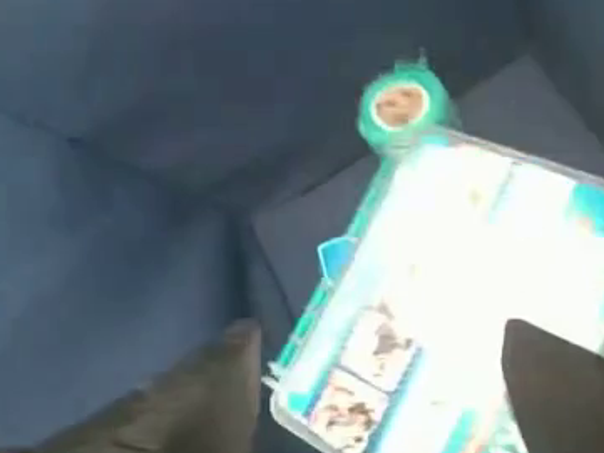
### What's the extra depth of the spot at pixel (357, 173) beyond the spot at pixel (313, 350), in centimetres?
10.8

### What is the distance between the camera and the spot at pixel (596, 422), in centimetres?
7.1

### The spot at pixel (241, 371) from the spot at pixel (455, 320), distance, in centimetres?
13.4

### Based on this photo, what's the distance between the spot at pixel (429, 249) and the spot at pixel (357, 173), in centimetres?
12.2

### Which object has the greater depth, the spot at pixel (241, 371) or the spot at pixel (429, 249)?
spot at pixel (429, 249)

### Length of the straight line joining the spot at pixel (313, 350) and the spot at pixel (596, 422), in centimetres?
15.6

